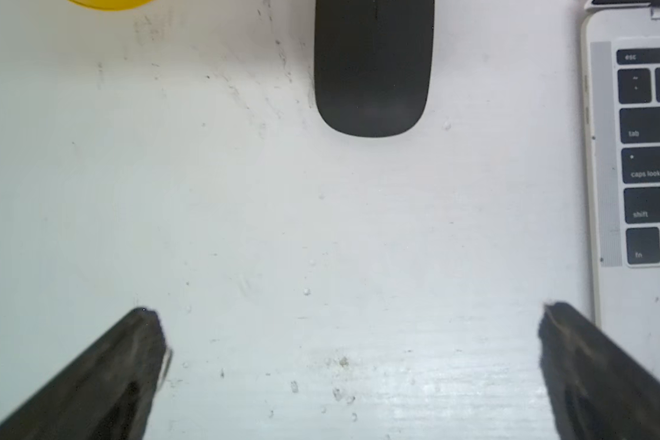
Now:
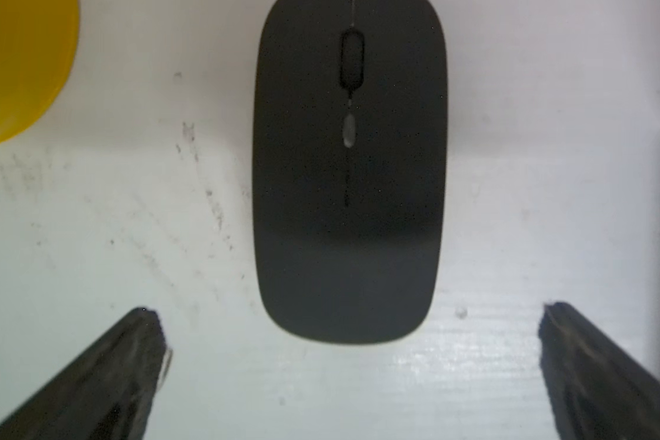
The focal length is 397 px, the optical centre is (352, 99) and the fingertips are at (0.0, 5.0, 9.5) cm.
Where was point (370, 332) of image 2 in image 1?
[387, 125]
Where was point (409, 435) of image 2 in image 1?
[411, 221]
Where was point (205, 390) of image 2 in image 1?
[266, 189]
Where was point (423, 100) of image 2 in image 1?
out of view
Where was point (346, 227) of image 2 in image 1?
[375, 40]
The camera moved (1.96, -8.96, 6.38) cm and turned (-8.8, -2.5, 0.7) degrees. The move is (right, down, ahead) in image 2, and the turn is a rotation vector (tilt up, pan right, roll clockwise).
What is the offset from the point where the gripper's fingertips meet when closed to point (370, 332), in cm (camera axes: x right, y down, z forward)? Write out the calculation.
Same point in image 1: (387, 125)
Lens distortion: small
Without the rotation = (387, 125) rotated by (8.8, 2.5, -0.7) degrees = (405, 63)
Parallax in y = 63 − 332 = -269 px
Pixels from centre = 63 − 99 = -36 px
Depth = (focal length × move down − pixels from centre × move ahead) ÷ parallax = (397 × (-8.96) − (-36) × 6.38) ÷ (-269) = (-3557.12 − (-229.68)) ÷ (-269) = -3327.44 ÷ (-269) = 12.4 cm
Right of the camera ≈ 0.6 cm
Down from the camera ≈ 6.8 cm
From the fingertips = (right, down, depth) − fingertips = (0.6, 6.8, 12.4) − (0.0, 5.0, 9.5) = (0.6, 1.8, 2.9) cm
Is that point where the fingertips would close? no
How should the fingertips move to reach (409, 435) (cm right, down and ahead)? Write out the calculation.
Same point in image 1: (411, 221)
Lens distortion: small
Without the rotation = (411, 221) rotated by (8.8, 2.5, -0.7) degrees = (428, 157)
Parallax in y = 157 − 435 = -278 px
Pixels from centre = 157 − 99 = 58 px
Depth = (focal length × move down − pixels from centre × move ahead) ÷ parallax = (397 × (-8.96) − 58 × 6.38) ÷ (-278) = (-3557.12 − 370.04) ÷ (-278) = -3927.16 ÷ (-278) = 14.1 cm
Right of the camera ≈ 2.0 cm
Down from the camera ≈ 11.2 cm
From the fingertips = (right, down, depth) − fingertips = (2.0, 11.2, 14.1) − (0.0, 5.0, 9.5) = (2.0, 6.2, 4.6) cm
Is that point where the fingertips would close? no
